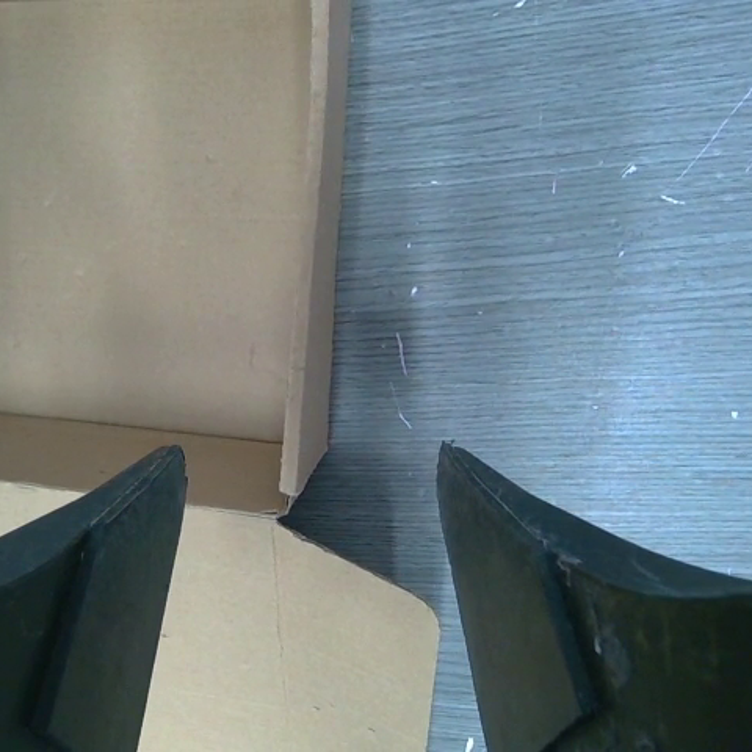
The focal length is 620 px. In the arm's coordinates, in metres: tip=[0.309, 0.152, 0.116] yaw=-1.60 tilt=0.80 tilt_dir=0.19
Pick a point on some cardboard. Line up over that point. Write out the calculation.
Cardboard: pixel (80, 195)
Going straight down, the gripper lands at: (364, 403)
Gap right in the image ≈ -0.123 m
Gap up in the image ≈ 0.087 m
Image right, in the arm's axes = (cos(yaw), sin(yaw)) = (cos(-1.60), sin(-1.60)) = (-0.029, -1.000)
Image up, in the arm's axes = (-sin(yaw), cos(yaw)) = (1.000, -0.029)
Move = gap right × image right + gap up × image up = -0.123 × (-0.029, -1.000) + 0.087 × (1.000, -0.029) = (0.091, 0.120) m
New position = tip + move = (0.309, 0.152) + (0.091, 0.120) = (0.400, 0.272) m
Length of the move = √(0.091² + 0.120²) = 0.151 m
Lined up to begin with (within 0.02 m)? 0.151 ≥ 0.02, so no
